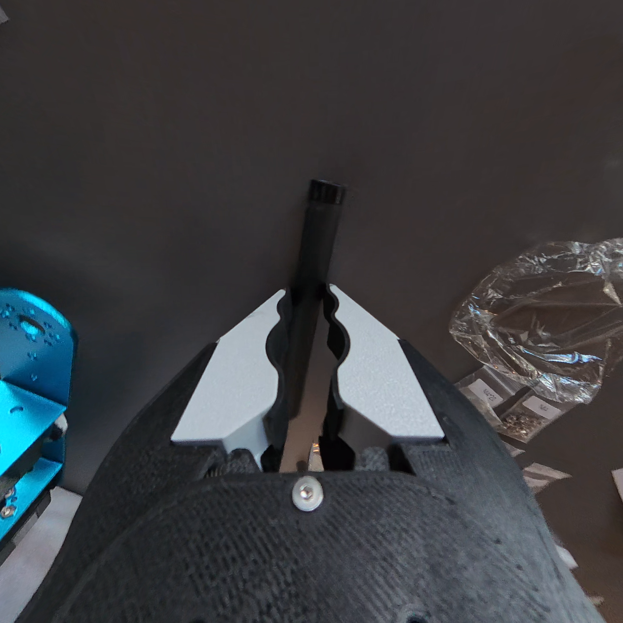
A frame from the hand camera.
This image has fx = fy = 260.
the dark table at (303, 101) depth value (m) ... 0.112
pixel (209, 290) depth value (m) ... 0.157
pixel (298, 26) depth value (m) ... 0.101
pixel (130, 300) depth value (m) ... 0.161
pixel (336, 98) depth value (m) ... 0.112
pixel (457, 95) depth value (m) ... 0.110
